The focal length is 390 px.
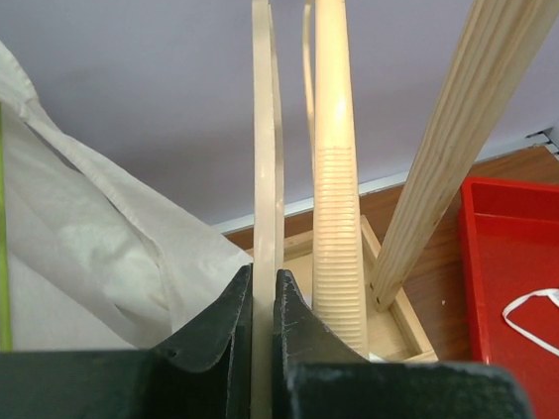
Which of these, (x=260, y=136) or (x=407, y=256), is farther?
(x=407, y=256)

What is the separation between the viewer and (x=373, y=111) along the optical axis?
590 mm

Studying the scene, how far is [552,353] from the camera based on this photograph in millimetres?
517

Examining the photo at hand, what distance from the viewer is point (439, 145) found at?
0.983 feet

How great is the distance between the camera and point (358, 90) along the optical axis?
550 mm

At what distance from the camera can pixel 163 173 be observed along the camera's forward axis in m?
0.574

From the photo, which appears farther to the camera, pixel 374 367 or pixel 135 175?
pixel 135 175

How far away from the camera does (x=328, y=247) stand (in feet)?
0.432

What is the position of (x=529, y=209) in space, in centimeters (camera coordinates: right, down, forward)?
(41.2, 0.0, 62.0)

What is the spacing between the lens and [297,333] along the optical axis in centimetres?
8.5

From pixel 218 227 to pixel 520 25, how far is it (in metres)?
0.564

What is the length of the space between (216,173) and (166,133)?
0.114 metres

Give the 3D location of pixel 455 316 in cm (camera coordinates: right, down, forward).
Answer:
(25.9, 15.8, 55.8)

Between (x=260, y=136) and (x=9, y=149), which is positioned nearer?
(x=260, y=136)

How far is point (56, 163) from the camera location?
31.0 centimetres

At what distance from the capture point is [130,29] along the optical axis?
39.6cm

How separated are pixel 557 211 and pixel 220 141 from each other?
21.69 inches

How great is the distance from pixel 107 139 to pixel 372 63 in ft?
1.187

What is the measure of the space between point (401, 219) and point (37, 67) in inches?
16.09

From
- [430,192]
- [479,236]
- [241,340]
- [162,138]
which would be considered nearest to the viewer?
[241,340]

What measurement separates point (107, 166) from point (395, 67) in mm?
402

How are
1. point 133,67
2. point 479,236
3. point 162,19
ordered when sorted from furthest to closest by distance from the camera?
point 479,236 > point 133,67 > point 162,19

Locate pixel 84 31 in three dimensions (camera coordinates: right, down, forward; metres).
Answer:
(-0.194, -0.177, 0.386)
